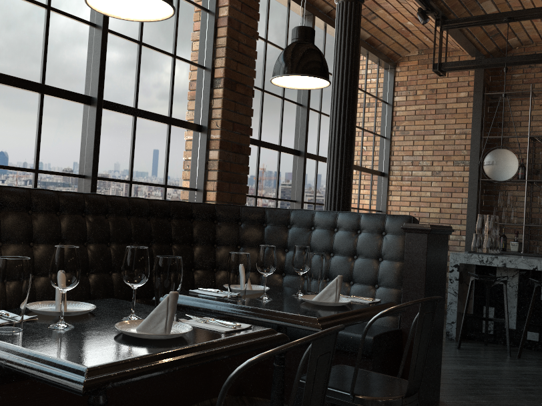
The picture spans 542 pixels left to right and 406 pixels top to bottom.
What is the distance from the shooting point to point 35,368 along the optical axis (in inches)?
54.3

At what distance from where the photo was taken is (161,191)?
15.7ft

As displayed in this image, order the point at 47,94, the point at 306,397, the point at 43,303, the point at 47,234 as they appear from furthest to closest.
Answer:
the point at 47,94
the point at 47,234
the point at 43,303
the point at 306,397

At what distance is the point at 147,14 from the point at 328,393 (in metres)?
1.61

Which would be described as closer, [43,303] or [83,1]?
[43,303]

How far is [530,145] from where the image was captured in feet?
26.3

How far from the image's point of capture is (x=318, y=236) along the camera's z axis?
415 cm

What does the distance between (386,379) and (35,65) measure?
2.85m

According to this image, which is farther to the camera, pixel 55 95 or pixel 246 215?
pixel 246 215

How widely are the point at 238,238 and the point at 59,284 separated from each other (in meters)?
2.55

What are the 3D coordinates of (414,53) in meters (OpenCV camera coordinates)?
(2.05, -2.15, 8.53)

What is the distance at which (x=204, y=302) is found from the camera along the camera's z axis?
2.54 meters

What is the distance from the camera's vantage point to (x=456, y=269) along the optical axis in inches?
241

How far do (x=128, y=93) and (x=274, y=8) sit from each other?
230 cm

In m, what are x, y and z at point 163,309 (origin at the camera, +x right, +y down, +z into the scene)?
(-0.32, 0.32, 1.74)

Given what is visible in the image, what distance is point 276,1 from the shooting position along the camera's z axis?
610 centimetres

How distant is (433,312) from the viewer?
2415 mm

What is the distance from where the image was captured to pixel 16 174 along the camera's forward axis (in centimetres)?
367

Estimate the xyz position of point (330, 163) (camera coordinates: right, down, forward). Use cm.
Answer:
(46, -31, 466)

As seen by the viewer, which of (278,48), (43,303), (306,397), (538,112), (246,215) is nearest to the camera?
(306,397)

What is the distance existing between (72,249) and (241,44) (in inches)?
152

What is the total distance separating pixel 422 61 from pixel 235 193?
4.43 metres

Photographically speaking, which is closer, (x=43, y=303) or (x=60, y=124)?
(x=43, y=303)
